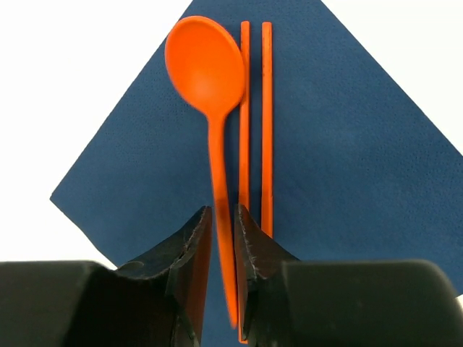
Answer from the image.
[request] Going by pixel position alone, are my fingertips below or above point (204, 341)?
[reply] The fingertips appear above point (204, 341) in the photo.
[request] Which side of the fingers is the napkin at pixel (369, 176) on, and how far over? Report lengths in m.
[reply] Just about 0.073 metres to the right.
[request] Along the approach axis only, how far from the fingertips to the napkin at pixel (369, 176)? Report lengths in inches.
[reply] About 0.4 inches.
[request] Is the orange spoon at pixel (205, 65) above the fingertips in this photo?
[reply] Yes.
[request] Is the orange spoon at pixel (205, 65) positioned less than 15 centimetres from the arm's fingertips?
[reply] yes
